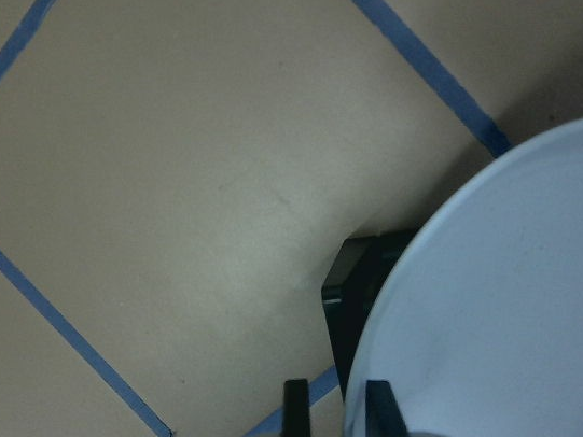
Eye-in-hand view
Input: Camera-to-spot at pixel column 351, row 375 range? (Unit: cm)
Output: 15.4 cm
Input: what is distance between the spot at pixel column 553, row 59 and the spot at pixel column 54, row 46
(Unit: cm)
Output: 22.8 cm
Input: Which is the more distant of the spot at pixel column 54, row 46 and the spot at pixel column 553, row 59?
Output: the spot at pixel column 54, row 46
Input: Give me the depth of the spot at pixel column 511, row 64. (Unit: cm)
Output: 20.8 cm
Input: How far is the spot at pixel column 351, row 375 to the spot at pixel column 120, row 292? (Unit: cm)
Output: 15.9 cm
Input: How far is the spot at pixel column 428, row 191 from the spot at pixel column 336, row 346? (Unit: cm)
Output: 9.1 cm
